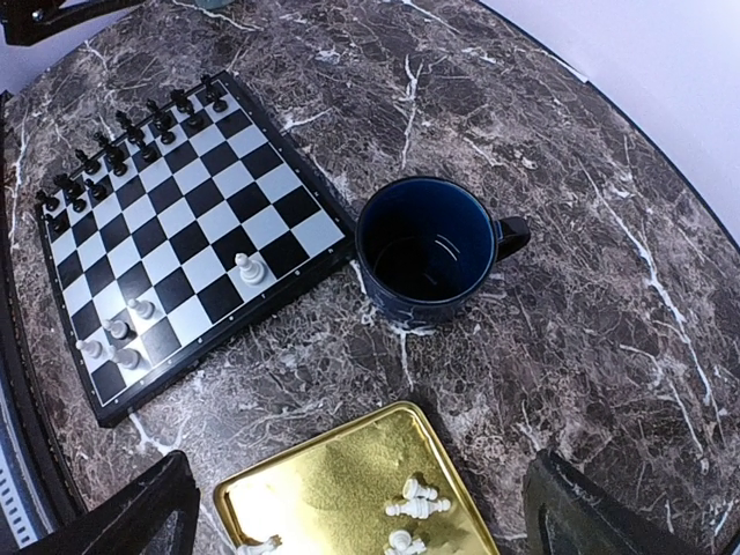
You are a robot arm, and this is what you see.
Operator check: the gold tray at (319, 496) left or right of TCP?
Left.
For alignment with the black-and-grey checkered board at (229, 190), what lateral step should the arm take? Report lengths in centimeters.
11.9 cm to the left.
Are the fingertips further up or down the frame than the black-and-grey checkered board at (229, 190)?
Down.
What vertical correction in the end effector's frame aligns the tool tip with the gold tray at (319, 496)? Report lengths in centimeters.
17.2 cm down.
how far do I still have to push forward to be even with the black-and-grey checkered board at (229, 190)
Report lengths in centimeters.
27.9 cm.
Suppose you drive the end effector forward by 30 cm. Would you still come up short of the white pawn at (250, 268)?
No.
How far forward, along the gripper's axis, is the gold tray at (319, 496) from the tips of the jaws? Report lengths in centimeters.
10.6 cm.
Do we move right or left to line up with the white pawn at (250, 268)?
Left.
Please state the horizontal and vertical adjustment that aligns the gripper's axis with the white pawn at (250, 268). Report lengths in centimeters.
8.4 cm to the left; 3.3 cm down.
